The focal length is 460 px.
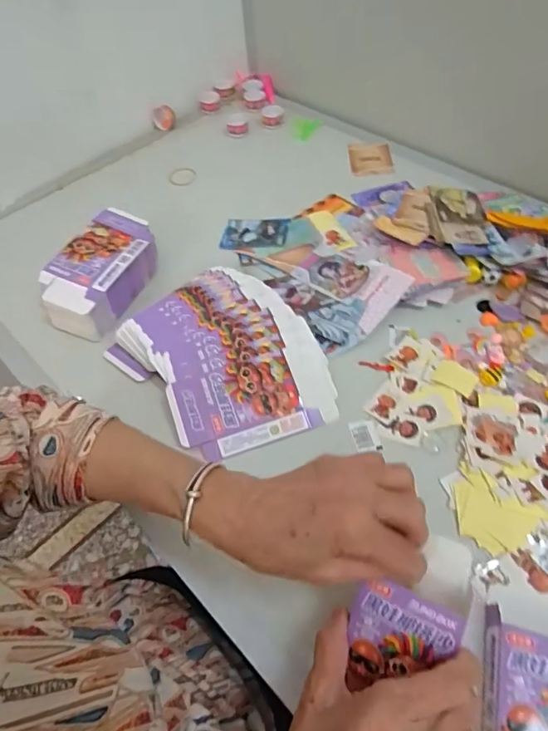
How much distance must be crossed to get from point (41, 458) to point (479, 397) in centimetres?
37.9

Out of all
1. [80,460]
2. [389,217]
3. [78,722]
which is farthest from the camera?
[389,217]

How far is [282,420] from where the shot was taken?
0.438m

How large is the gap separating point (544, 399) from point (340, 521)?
0.952 ft

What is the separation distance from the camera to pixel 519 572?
35.2 cm

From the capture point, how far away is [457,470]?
0.406 m

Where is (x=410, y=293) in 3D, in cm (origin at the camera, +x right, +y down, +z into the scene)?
(15.2, -8.0, 51.3)

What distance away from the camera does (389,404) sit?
44.9 cm

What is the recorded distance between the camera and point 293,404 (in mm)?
442

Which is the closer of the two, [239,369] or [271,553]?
[271,553]

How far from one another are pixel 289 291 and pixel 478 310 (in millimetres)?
214

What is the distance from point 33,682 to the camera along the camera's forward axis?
0.709ft

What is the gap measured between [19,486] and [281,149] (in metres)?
0.622

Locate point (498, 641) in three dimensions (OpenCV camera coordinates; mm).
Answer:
(154, 189, 316)

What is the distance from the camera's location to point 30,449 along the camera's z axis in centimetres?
31.7

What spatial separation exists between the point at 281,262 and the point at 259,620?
386mm

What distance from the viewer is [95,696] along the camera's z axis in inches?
9.37

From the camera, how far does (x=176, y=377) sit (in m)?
0.450

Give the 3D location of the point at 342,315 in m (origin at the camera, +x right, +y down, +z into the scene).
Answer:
(0.076, -0.056, 0.515)

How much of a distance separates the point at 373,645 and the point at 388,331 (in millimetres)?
304

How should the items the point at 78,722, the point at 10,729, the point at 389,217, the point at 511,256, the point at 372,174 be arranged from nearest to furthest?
the point at 10,729, the point at 78,722, the point at 511,256, the point at 389,217, the point at 372,174

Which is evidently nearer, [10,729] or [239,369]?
[10,729]

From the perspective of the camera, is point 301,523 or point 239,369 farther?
point 239,369
